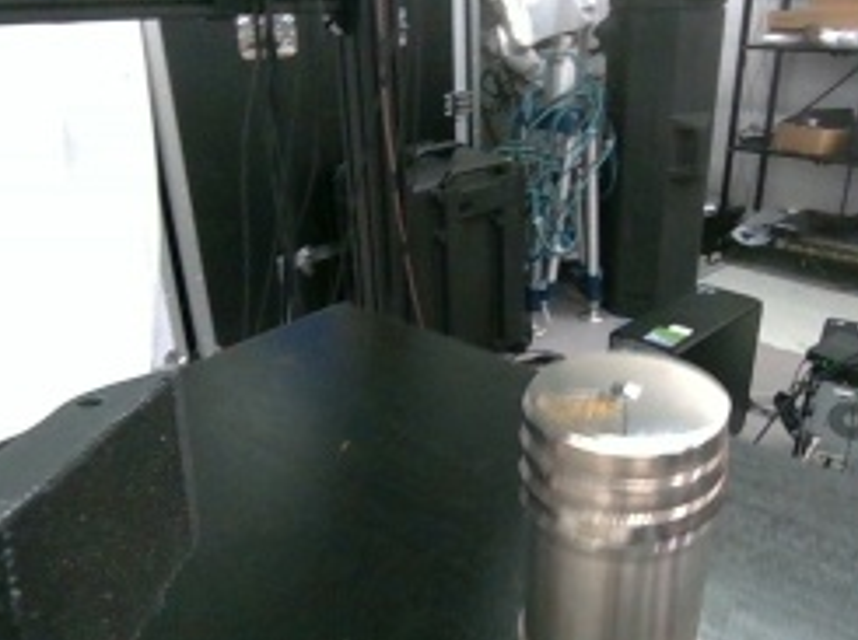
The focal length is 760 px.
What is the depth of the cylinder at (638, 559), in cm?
15.4
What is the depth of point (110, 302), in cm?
170.4
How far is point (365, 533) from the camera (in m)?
0.235
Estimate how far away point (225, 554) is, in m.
0.227
